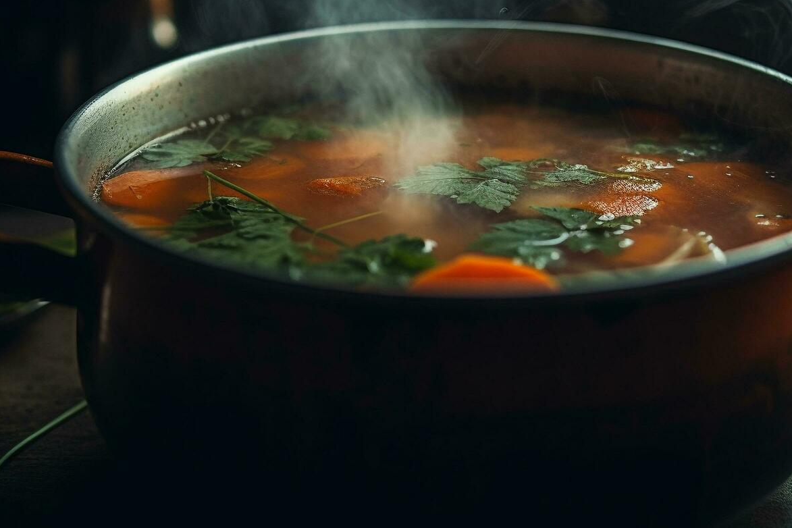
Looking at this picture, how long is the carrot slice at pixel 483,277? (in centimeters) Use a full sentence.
The object referred to as the carrot slice at pixel 483,277 is roughly 4 cm long.
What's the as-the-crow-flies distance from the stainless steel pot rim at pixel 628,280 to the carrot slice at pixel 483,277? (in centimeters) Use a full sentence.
The vector from the stainless steel pot rim at pixel 628,280 to the carrot slice at pixel 483,277 has a length of 7 cm.
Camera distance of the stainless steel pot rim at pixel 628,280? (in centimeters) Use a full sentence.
The stainless steel pot rim at pixel 628,280 appears at a camera distance of 36 cm.
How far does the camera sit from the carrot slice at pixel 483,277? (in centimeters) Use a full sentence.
The carrot slice at pixel 483,277 has a depth from the camera of 42 cm.
